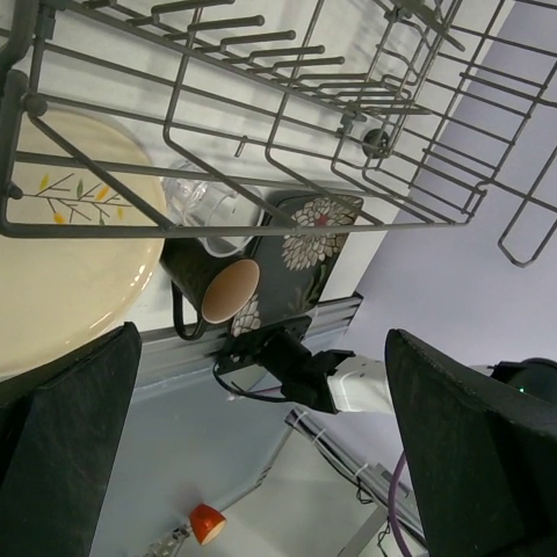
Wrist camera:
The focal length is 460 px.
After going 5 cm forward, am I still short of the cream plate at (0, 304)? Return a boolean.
true

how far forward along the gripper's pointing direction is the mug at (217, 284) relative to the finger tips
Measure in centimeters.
16.1 cm

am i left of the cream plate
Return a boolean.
false

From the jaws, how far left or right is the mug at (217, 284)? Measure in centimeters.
left: 4.8 cm

